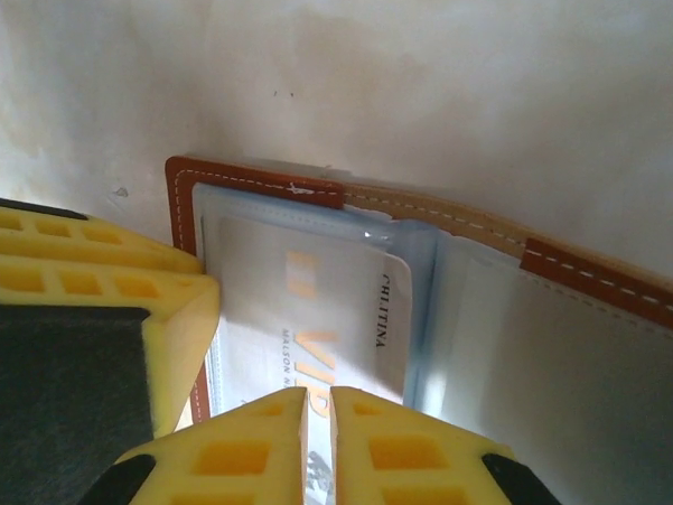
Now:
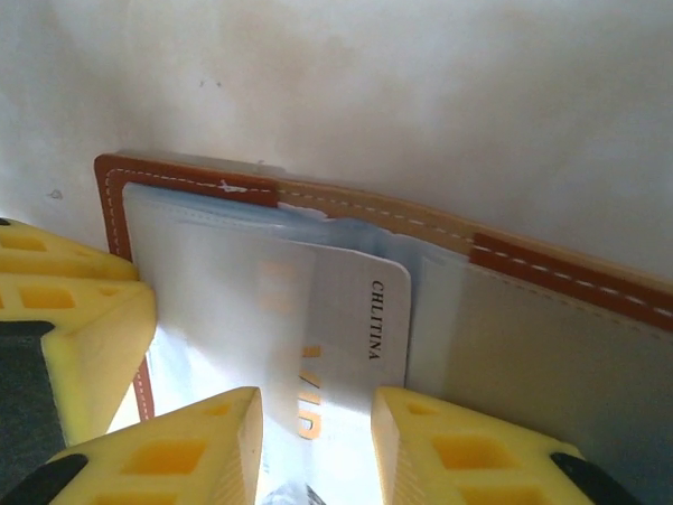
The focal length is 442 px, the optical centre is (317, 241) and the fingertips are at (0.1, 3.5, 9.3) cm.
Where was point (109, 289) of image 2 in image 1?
[184, 281]
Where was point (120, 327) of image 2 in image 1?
[197, 316]
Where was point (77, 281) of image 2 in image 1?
[156, 273]
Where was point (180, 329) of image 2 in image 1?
[242, 320]
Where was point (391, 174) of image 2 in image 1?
[455, 180]
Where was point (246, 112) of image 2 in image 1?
[317, 120]
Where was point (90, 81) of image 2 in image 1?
[165, 88]
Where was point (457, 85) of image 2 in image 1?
[523, 101]
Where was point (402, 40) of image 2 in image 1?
[472, 59]
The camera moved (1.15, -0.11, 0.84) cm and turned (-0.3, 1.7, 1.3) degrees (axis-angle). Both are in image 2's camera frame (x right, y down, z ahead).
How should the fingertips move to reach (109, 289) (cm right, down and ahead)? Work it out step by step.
Same point in image 1: (184, 281)
Lens distortion: small
With the camera's turn undone = (184, 281) rotated by (0.3, -1.7, -1.3) degrees = (171, 282)
Disparity in x = 171 - 109 = 62 px
Pixels from centre = 171 - 317 = -146 px
Depth = (focal length * move right - pixels from centre * move ahead) / disparity = (442 * 1.15 - (-146) * 0.84) / 62 = (508.3 - (-122.64)) / 62 = 630.94 / 62 = 10.2 cm
Right of the camera = (x - centre x) * depth / focal length = (109 - 317) * 10.2 / 442 = -4.8 cm
Down from the camera = (y - centre y) * depth / focal length = (289 - 241) * 10.2 / 442 = 1.1 cm
From the fingertips = (right, down, depth) - fingertips = (-4.8, 1.1, 10.2) - (0.1, 3.5, 9.3) = (-4.9, -2.4, 0.9) cm
Between the fingers? no
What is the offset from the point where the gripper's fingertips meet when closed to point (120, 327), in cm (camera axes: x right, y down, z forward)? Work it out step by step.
Same point in image 1: (197, 316)
Lens distortion: small
With the camera's turn undone = (197, 316) rotated by (0.3, -1.7, -1.3) degrees = (185, 317)
Disparity in x = 185 - 120 = 65 px
Pixels from centre = 185 - 317 = -132 px
Depth = (focal length * move right - pixels from centre * move ahead) / disparity = (442 * 1.15 - (-132) * 0.84) / 65 = (508.3 - (-110.88)) / 65 = 619.18 / 65 = 9.5 cm
Right of the camera = (x - centre x) * depth / focal length = (120 - 317) * 9.5 / 442 = -4.2 cm
Down from the camera = (y - centre y) * depth / focal length = (327 - 241) * 9.5 / 442 = 1.8 cm
From the fingertips = (right, down, depth) - fingertips = (-4.2, 1.8, 9.5) - (0.1, 3.5, 9.3) = (-4.3, -1.7, 0.2) cm
Between the fingers? maybe
